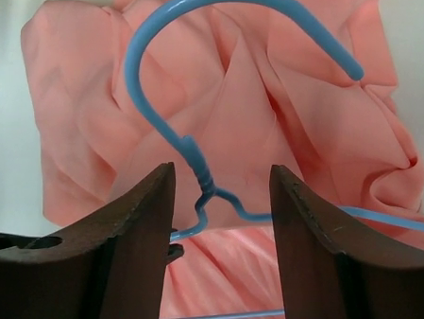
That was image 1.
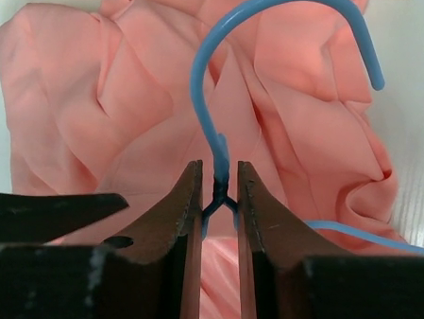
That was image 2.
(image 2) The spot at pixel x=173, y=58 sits 28.5 cm from the camera.
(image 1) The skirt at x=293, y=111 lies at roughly 26.1 cm from the camera.
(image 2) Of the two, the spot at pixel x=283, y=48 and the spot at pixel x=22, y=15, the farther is the spot at pixel x=22, y=15.
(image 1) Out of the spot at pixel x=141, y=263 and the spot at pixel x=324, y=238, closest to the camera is the spot at pixel x=324, y=238.
